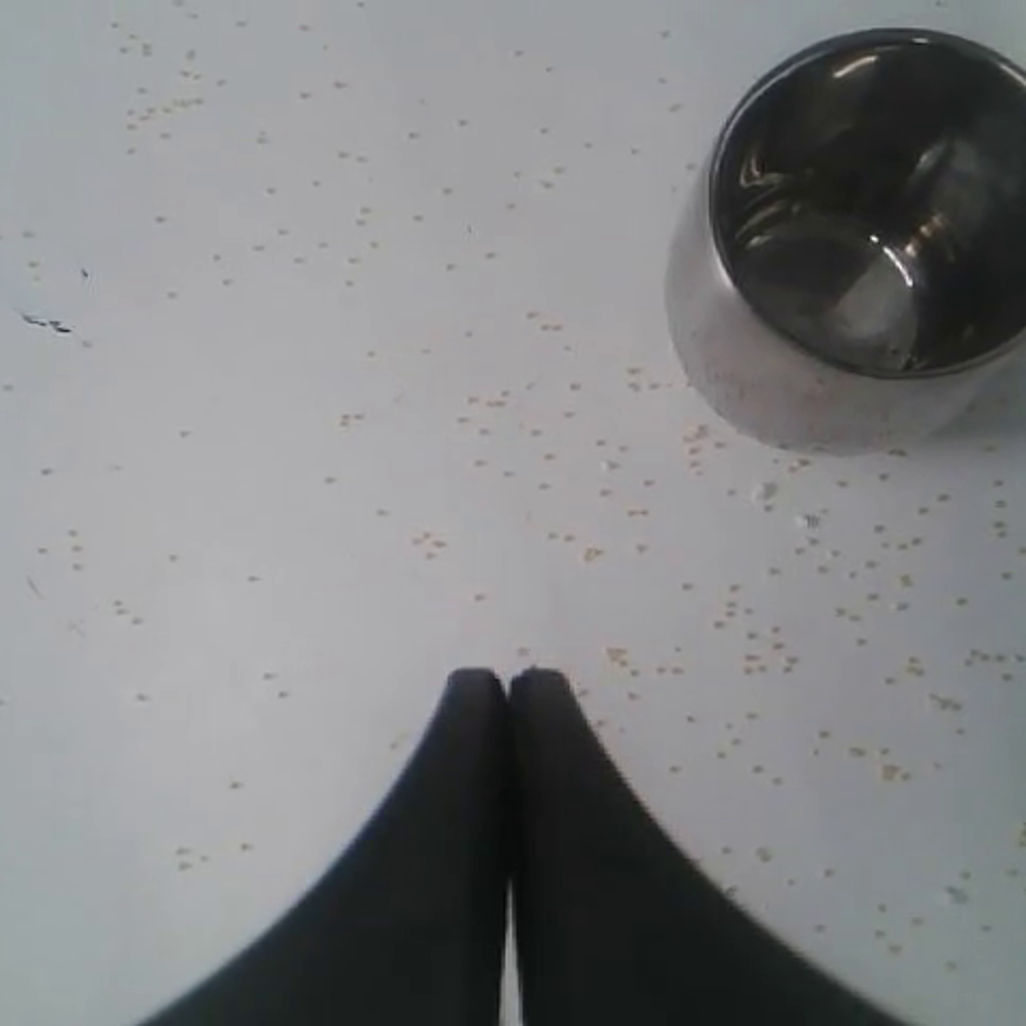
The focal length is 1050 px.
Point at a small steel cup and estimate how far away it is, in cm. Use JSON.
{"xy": [883, 230], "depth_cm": 25.6}
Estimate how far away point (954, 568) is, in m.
0.256
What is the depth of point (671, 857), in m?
0.079
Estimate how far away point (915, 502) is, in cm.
25.9
